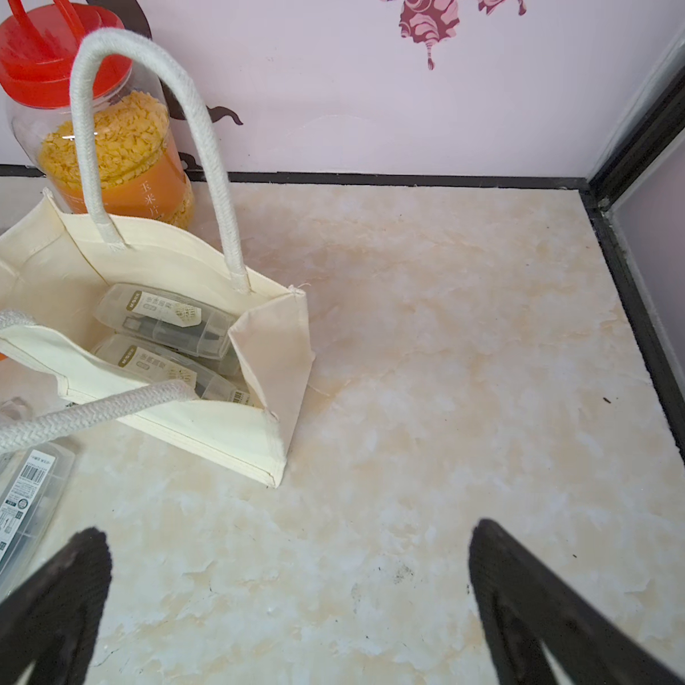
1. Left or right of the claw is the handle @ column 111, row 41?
Left for the handle @ column 111, row 41.
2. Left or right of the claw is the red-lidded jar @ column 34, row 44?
Left for the red-lidded jar @ column 34, row 44.
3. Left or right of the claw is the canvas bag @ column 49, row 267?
Left for the canvas bag @ column 49, row 267.
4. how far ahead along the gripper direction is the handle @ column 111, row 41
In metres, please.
The handle @ column 111, row 41 is 0.165 m ahead.
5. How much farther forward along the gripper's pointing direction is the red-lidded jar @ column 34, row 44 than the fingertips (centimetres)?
Still 30.2 cm.
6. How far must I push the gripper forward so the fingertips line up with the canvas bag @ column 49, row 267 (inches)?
9.7 in more.
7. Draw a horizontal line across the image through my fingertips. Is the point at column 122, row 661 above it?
No.
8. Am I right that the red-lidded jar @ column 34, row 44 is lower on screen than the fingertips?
No.
